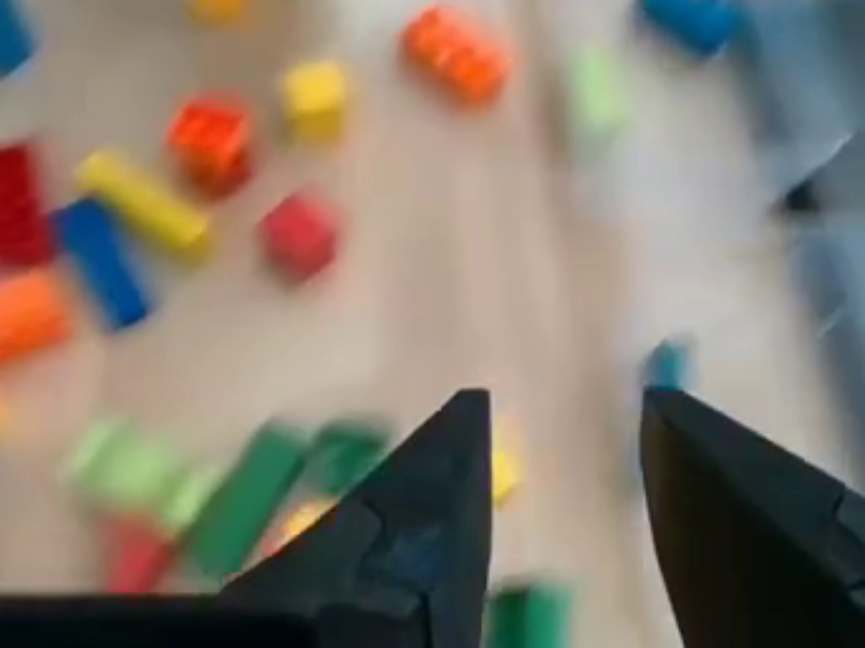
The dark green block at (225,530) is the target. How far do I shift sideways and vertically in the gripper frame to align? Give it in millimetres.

Shift 126 millimetres to the left and 165 millimetres down.

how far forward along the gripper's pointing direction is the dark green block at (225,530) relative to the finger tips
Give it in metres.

Something like 0.206 metres.

